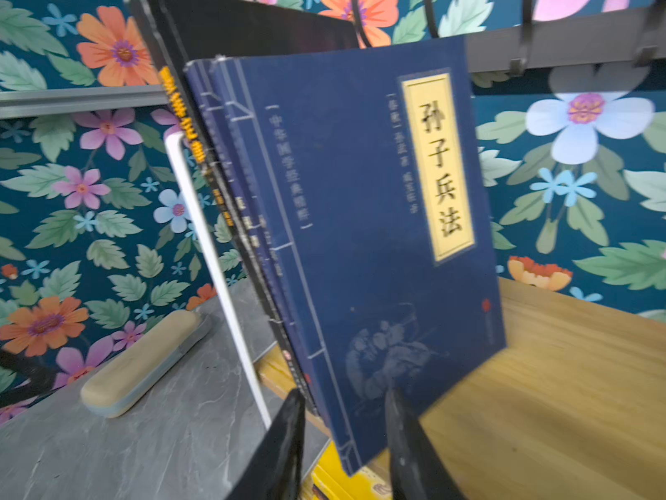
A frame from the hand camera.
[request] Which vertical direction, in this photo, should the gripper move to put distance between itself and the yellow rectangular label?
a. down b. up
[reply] a.
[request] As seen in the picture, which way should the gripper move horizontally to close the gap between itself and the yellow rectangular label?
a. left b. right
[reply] b.
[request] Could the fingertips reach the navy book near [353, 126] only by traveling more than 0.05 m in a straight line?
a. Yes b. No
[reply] a.
